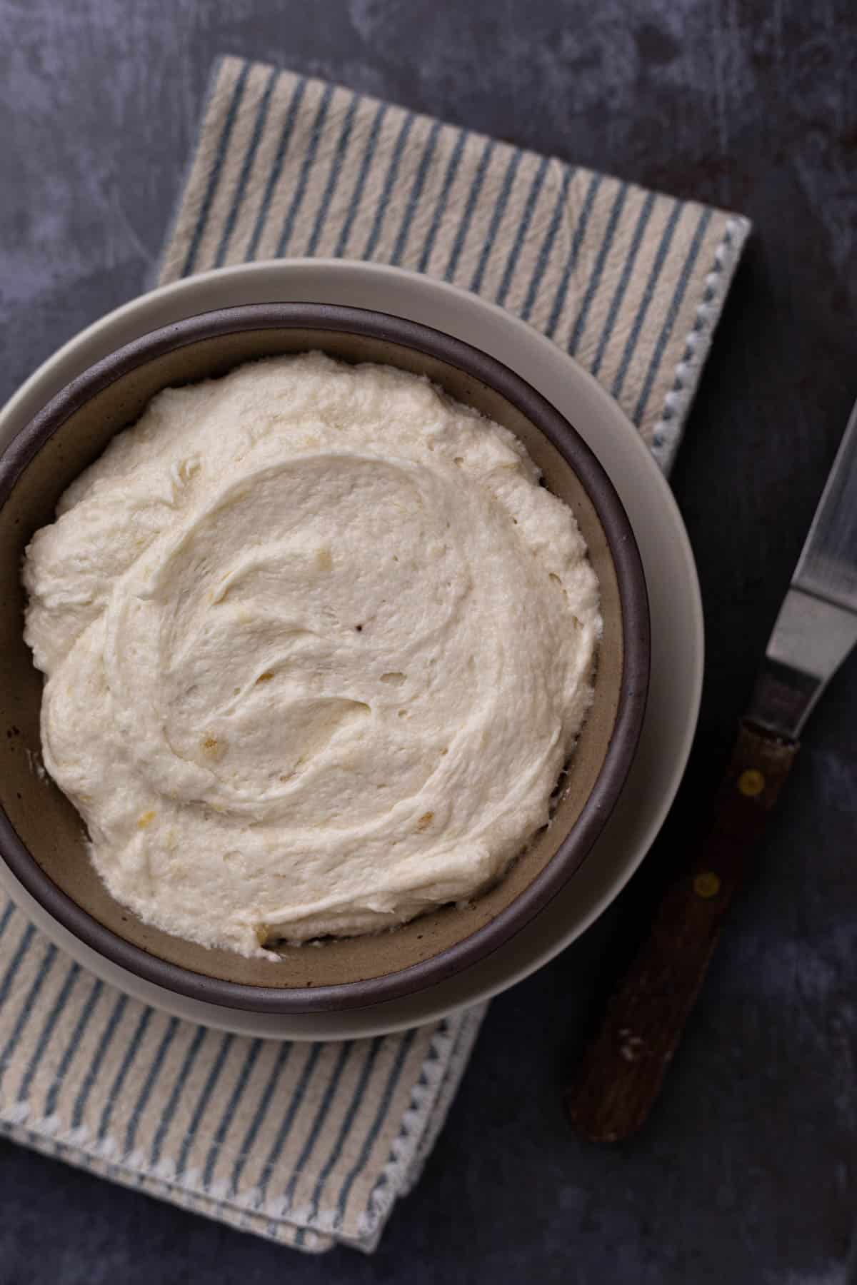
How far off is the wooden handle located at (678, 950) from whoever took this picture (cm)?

44.1 centimetres

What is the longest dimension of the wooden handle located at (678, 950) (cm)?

11.3 centimetres

